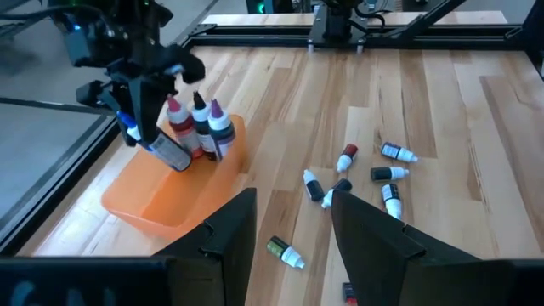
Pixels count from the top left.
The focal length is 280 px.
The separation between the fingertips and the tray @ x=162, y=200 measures 13 inches.
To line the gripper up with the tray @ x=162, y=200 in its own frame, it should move 7 inches to the left and 6 inches down.
